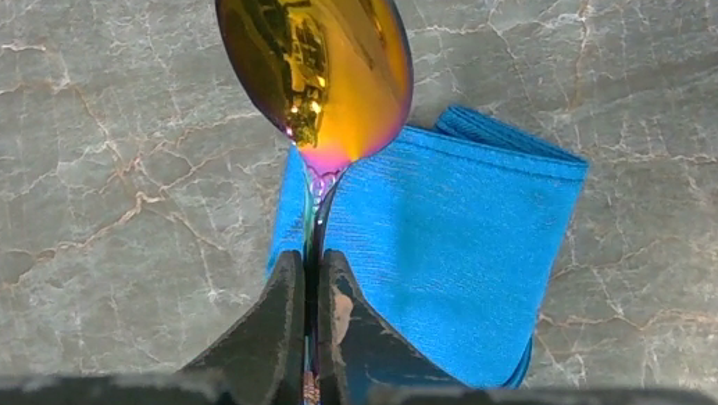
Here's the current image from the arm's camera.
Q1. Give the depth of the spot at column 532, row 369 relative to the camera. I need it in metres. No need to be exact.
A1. 0.23 m

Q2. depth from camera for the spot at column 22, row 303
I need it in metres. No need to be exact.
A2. 0.28 m

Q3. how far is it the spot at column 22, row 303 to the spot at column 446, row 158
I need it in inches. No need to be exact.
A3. 8 in

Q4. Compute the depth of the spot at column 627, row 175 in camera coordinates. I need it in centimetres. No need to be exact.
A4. 21 cm

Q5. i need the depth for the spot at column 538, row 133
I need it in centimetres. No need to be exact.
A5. 22 cm

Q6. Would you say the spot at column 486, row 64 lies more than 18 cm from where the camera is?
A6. Yes

